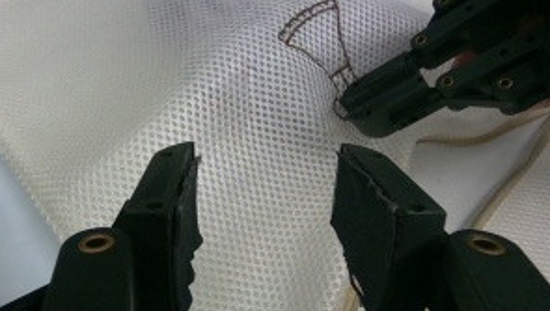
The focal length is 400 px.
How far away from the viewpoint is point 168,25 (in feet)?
0.845

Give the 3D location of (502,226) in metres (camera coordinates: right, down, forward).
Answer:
(0.134, 0.042, 0.255)

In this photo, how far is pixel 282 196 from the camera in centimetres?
22.2

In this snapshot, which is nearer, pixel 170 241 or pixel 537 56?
pixel 170 241

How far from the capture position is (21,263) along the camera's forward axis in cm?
19.6

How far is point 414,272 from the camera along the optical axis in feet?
0.262

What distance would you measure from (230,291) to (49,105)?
169mm

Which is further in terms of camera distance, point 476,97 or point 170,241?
point 476,97

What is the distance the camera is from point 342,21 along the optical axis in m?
0.259

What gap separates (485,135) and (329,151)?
134 mm

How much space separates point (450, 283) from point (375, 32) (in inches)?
8.74

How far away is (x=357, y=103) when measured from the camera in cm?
21.8

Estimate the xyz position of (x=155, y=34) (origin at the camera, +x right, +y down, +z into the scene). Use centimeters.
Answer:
(-7.8, -7.9, 25.7)

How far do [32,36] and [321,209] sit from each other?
25.7cm

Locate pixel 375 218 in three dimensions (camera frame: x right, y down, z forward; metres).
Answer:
(0.020, 0.013, 0.086)

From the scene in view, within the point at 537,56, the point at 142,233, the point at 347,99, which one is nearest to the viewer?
the point at 142,233

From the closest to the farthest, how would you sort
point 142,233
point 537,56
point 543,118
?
1. point 142,233
2. point 537,56
3. point 543,118

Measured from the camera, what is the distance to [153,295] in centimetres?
7.6

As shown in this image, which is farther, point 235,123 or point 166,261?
point 235,123

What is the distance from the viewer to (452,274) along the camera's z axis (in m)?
0.071

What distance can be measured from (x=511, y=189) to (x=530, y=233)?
33mm

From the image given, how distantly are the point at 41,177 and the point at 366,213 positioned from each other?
183 millimetres

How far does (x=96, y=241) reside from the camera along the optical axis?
69 millimetres
